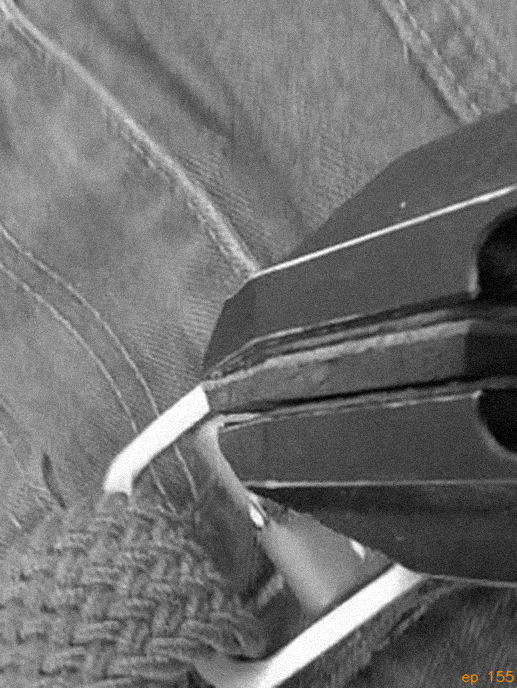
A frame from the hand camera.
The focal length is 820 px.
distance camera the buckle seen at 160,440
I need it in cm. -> I'd estimate 9.5 centimetres.
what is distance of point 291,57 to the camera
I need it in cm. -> Close to 15.4 centimetres.
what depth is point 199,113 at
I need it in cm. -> It's roughly 16.1 centimetres from the lens.
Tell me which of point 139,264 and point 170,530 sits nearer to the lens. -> I'd say point 170,530.
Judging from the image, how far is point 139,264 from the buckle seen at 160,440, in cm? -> My estimate is 7.2 centimetres.
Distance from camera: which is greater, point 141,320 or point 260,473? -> Point 141,320, by depth.
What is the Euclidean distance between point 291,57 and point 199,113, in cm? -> 2.0 centimetres or so.
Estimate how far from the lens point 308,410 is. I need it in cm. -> Approximately 7.2 centimetres.
